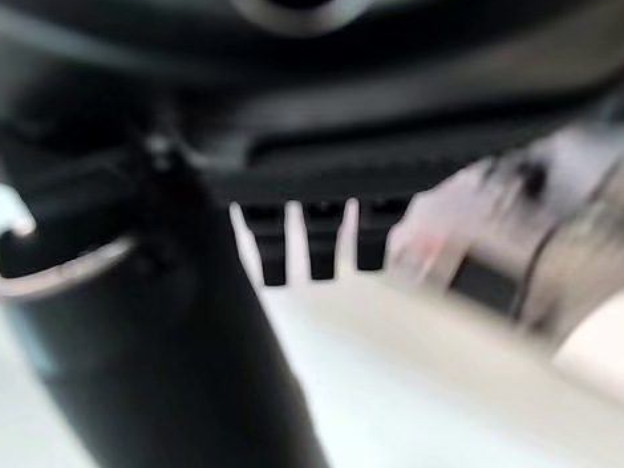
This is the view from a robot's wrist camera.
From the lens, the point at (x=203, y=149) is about 2 inches away.
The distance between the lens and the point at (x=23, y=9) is 2 inches.
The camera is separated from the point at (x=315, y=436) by 3 inches.
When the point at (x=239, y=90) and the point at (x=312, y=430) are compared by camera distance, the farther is the point at (x=312, y=430).
